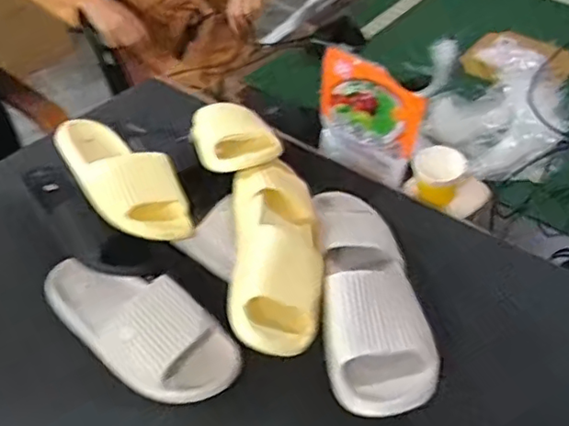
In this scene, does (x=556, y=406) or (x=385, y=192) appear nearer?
(x=556, y=406)

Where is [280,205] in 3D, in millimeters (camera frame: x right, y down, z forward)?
(-5, -10, 767)

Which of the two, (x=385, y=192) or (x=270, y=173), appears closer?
(x=270, y=173)

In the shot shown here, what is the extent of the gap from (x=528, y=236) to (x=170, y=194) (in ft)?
1.997

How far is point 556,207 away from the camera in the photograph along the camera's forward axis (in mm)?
1034

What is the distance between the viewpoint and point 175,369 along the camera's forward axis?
2.151ft

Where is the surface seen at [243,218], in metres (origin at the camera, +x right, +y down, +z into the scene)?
(-0.051, 0.007, 0.734)

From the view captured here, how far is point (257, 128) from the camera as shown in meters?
0.814

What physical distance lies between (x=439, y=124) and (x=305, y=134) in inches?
10.11

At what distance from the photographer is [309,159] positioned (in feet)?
3.038

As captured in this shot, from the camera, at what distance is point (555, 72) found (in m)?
1.328

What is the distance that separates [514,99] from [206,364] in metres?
0.891

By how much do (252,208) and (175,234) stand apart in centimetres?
10.3

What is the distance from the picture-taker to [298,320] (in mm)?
637

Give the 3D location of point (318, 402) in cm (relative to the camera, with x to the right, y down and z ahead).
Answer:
(3.7, 20.8, 65.3)

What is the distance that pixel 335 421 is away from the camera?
0.644 m

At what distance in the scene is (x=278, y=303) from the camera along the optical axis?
0.630 m

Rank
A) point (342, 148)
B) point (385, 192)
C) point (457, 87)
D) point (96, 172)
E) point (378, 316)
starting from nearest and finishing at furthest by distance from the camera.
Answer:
point (378, 316), point (96, 172), point (385, 192), point (342, 148), point (457, 87)

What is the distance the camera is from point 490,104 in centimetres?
126.6

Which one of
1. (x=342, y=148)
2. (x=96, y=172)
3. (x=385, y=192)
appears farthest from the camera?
(x=342, y=148)

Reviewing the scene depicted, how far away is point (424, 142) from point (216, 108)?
0.456 m

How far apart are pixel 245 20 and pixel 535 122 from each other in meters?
0.666

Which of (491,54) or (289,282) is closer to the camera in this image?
(289,282)
